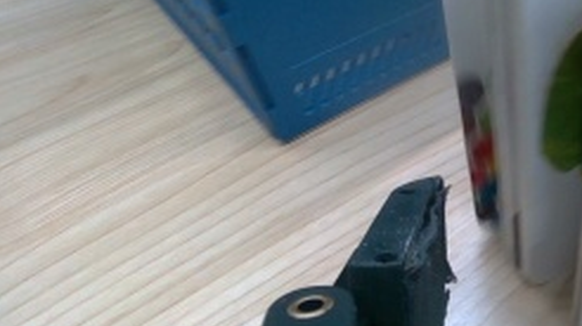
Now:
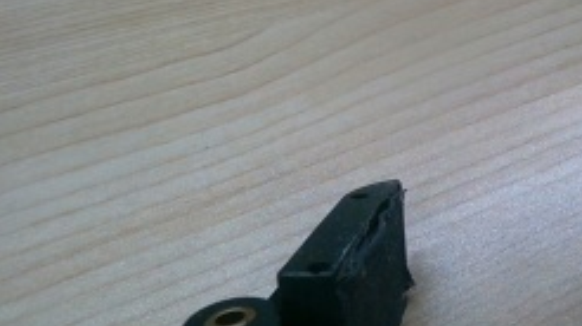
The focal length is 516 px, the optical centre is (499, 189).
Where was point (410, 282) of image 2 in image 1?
on the gripper
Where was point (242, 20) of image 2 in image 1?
out of view
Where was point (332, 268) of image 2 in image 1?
on the gripper
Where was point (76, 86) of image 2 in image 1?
out of view
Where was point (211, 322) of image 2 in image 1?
on the gripper
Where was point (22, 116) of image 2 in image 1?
out of view
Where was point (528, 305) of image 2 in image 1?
out of view
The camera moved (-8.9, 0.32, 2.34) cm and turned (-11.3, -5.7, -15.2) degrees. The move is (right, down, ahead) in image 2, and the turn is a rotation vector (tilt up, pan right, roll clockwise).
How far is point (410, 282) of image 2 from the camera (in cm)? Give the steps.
Match in image 1: it moves with the camera, so can't triangulate
Depth ~ 10.6 cm
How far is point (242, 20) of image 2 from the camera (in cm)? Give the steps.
Match in image 1: out of view, so can't triangulate
Depth ~ 14.5 cm
